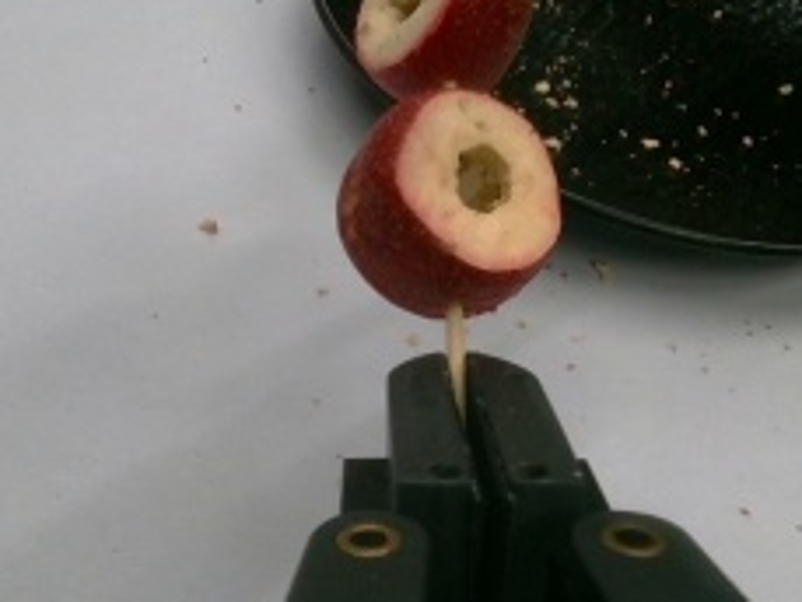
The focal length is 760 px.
Query: Is the measured width of the red cored fruit at pixel (446, 201) below 57 millimeters?
Result: Yes
Query: quick one: does the red cored fruit at pixel (446, 201) move right or left to get to the round black plate at pixel (751, 103)?
Result: Right
Query: To get the red cored fruit at pixel (446, 201) over to the round black plate at pixel (751, 103), would it have to move closer to the camera or farther from the camera?
Result: Farther
Query: quick one: in the image, would the round black plate at pixel (751, 103) go down or up to get to the red cored fruit at pixel (446, 201)?
Result: Down
